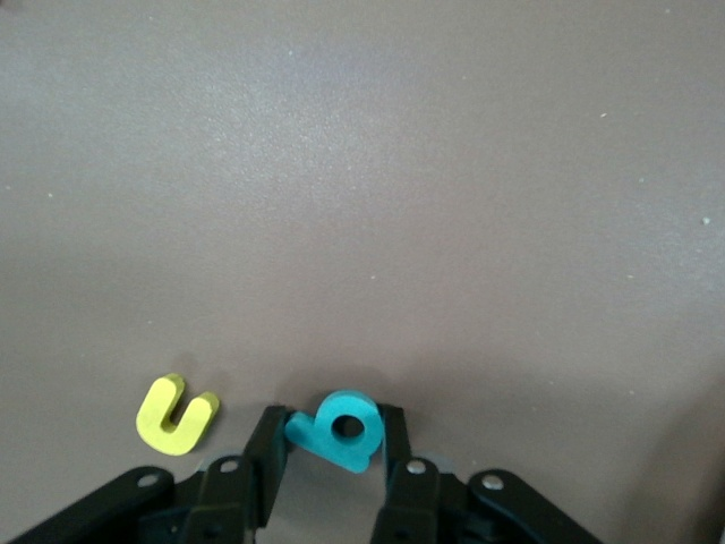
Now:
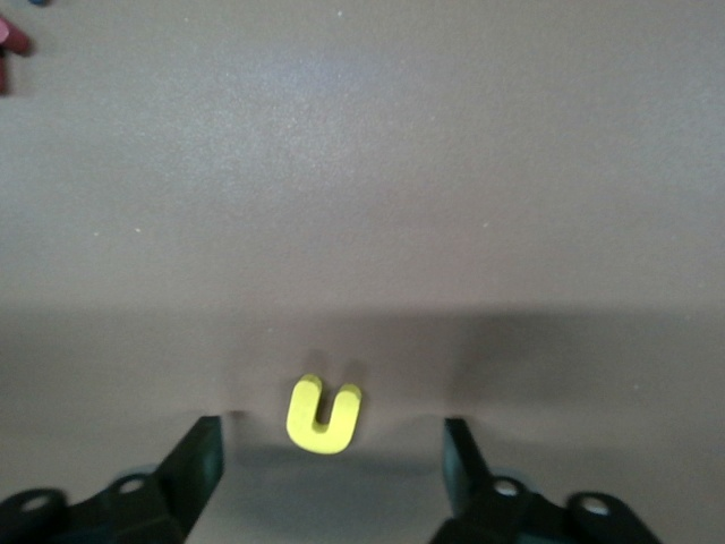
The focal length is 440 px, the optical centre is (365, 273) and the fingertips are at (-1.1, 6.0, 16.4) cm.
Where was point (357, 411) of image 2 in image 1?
[208, 420]
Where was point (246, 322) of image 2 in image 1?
[129, 308]
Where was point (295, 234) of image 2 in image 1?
[197, 237]
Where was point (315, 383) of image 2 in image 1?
[176, 384]
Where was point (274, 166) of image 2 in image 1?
[195, 171]
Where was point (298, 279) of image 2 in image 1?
[189, 281]
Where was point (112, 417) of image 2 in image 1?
out of view
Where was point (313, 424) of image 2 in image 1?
[162, 423]
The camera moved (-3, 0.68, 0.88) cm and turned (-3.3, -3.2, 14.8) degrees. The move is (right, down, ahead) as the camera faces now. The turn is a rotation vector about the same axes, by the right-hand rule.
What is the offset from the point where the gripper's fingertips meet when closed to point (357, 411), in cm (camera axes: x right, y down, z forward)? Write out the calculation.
Match in image 1: (208, 420)
Lens distortion: small
Corrected for the turn = (208, 420) rotated by (3.3, 3.2, -14.8) degrees = (275, 421)
Parallax in x = 275 − 357 = -82 px
Pixels from centre = 275 − 365 = -90 px
Depth = (focal length × move right − pixels from centre × move ahead) / parallax = (440 × (-3) − (-90) × 0.88) / (-82) = (-1320 − (-79.2)) / (-82) = -1240.8 / (-82) = 15.1 cm
Right of the camera = (x − centre x) × depth / focal length = (357 − 365) × 15.1 / 440 = -0.3 cm
Down from the camera = (y − centre y) × depth / focal length = (411 − 273) × 15.1 / 440 = 4.7 cm
From the fingertips = (right, down, depth) − fingertips = (-0.3, 4.7, 15.1) − (-1.1, 6.0, 16.4) = (0.8, -1.3, -1.3) cm
Between the fingers? maybe
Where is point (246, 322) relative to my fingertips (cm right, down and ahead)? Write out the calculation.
Match in image 1: (129, 308)
Lens distortion: small
Corrected for the turn = (129, 308) rotated by (3.3, 3.2, -14.8) degrees = (174, 336)
Parallax in x = 174 − 246 = -72 px
Pixels from centre = 174 − 365 = -191 px
Depth = (focal length × move right − pixels from centre × move ahead) / parallax = (440 × (-3) − (-191) × 0.88) / (-72) = (-1320 − (-168.08)) / (-72) = -1151.92 / (-72) = 16.0 cm
Right of the camera = (x − centre x) × depth / focal length = (246 − 365) × 16.0 / 440 = -4.3 cm
Down from the camera = (y − centre y) × depth / focal length = (322 − 273) × 16.0 / 440 = 1.8 cm
From the fingertips = (right, down, depth) − fingertips = (-4.3, 1.8, 16.0) − (-1.1, 6.0, 16.4) = (-3.2, -4.2, -0.4) cm
Between the fingers? no
